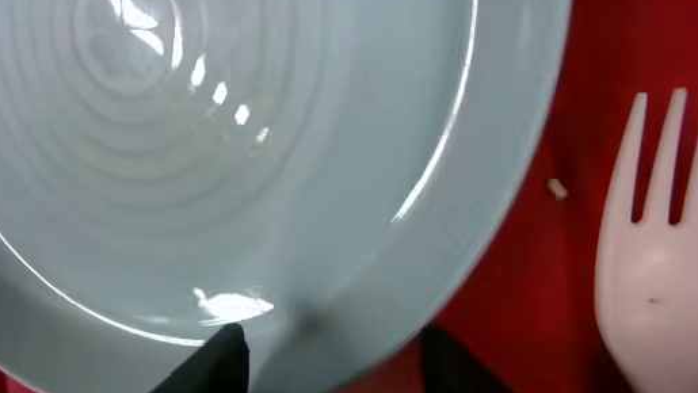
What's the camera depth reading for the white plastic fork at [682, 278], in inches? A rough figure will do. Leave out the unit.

3

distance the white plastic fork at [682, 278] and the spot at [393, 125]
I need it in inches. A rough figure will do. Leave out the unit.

2

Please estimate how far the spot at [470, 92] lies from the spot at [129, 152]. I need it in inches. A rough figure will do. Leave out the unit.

3

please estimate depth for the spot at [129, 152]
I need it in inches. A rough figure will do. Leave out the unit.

4

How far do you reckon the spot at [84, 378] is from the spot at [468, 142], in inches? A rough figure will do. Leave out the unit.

4

